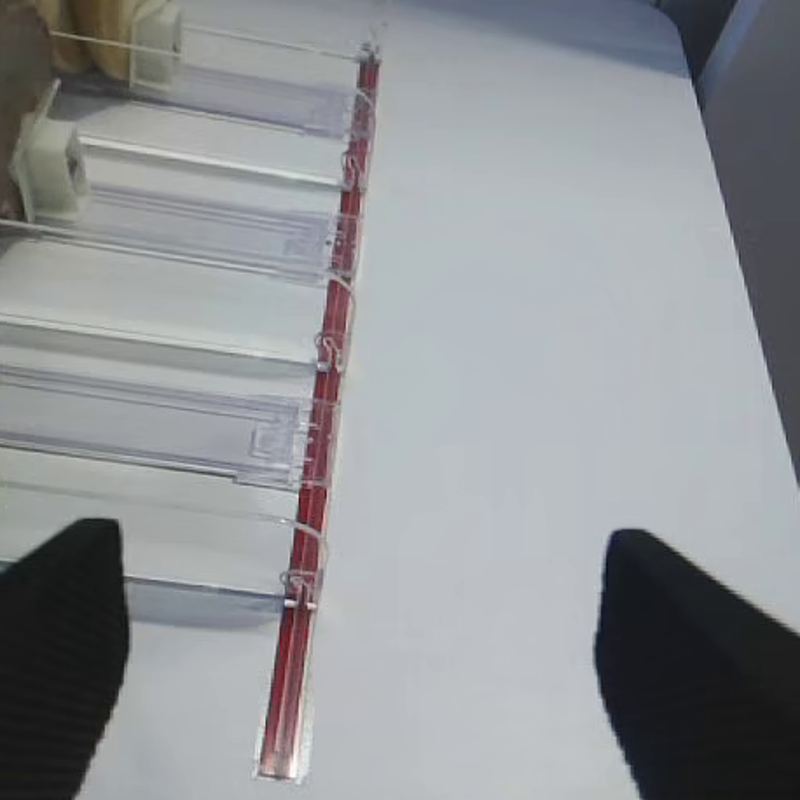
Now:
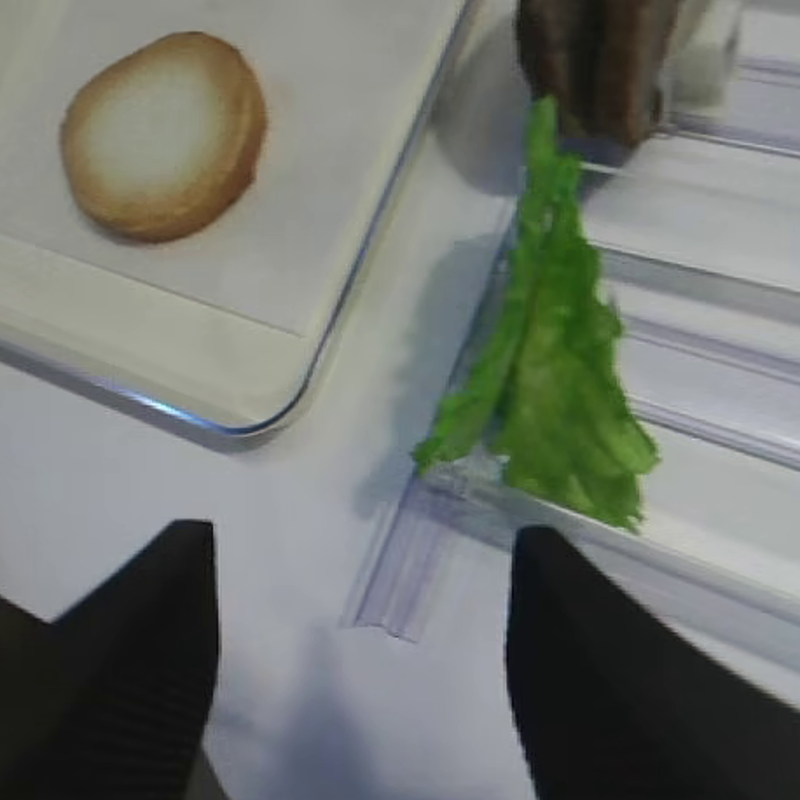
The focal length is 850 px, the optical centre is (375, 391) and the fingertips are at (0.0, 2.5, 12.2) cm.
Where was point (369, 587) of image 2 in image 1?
out of view
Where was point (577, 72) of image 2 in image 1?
out of view
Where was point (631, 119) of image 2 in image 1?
out of view
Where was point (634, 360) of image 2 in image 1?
[2, 400]
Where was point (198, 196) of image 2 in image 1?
out of view
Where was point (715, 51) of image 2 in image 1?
[58, 157]
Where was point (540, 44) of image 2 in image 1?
out of view
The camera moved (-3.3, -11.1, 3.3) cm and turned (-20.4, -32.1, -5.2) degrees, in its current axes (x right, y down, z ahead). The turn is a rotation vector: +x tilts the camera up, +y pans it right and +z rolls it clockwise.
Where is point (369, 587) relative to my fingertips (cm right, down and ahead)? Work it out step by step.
In image 1: out of view, so can't triangulate
Depth by eye ≈ 30.4 cm
Right of the camera = (x − centre x) × depth / focal length = (369 − 375) × 30.4 / 850 = -0.2 cm
Down from the camera = (y − centre y) × depth / focal length = (587 − 391) × 30.4 / 850 = 7.0 cm
Offset = (right, down, depth) − fingertips = (-0.2, 7.0, 30.4) − (0.0, 2.5, 12.2) = (-0.2, 4.5, 18.2) cm
Would the fingertips close on that exact spot? no
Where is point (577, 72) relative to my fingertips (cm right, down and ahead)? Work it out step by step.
In image 1: out of view, so can't triangulate
Depth by eye ≈ 26.9 cm
Right of the camera = (x − centre x) × depth / focal length = (577 − 375) × 26.9 / 850 = 6.4 cm
Down from the camera = (y − centre y) × depth / focal length = (72 − 391) × 26.9 / 850 = -10.1 cm
Offset = (right, down, depth) − fingertips = (6.4, -10.1, 26.9) − (0.0, 2.5, 12.2) = (6.4, -12.6, 14.7) cm
Would the fingertips close on that exact spot? no
